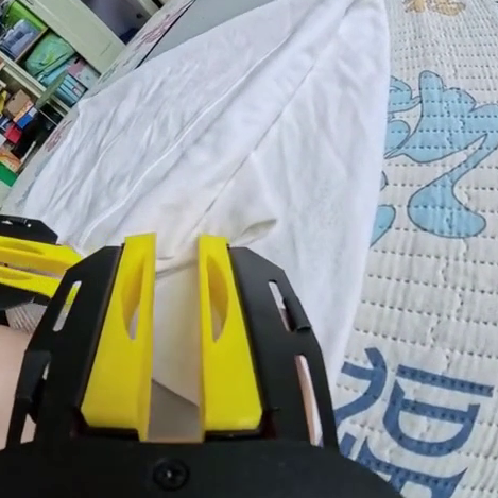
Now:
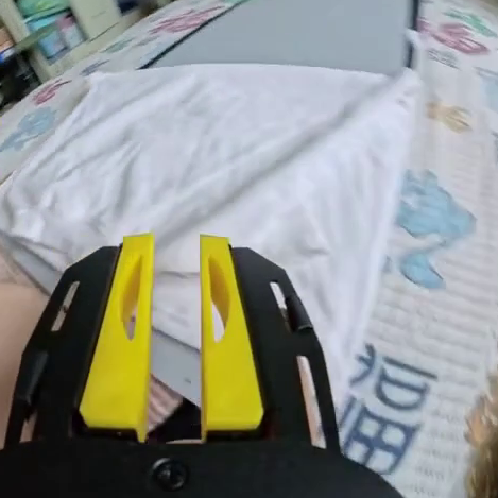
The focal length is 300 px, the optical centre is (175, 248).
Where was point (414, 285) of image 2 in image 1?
[437, 238]
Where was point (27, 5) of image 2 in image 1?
[35, 64]
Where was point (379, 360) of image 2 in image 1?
[391, 373]
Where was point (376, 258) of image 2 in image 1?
[362, 210]
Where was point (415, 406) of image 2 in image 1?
[454, 444]
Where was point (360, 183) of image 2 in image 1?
[325, 112]
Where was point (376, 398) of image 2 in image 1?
[388, 436]
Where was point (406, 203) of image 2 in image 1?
[400, 121]
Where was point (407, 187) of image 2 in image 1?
[397, 100]
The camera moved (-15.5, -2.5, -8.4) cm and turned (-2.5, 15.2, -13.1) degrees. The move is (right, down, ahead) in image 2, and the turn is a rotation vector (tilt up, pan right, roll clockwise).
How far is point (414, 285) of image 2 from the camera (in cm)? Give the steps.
Same point in image 1: (437, 238)
Lens distortion: too large to triangulate
Estimated depth ≈ 30.3 cm
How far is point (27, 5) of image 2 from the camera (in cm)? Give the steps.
Same point in image 1: (35, 64)
Lens distortion: too large to triangulate
Estimated depth ≈ 254.9 cm
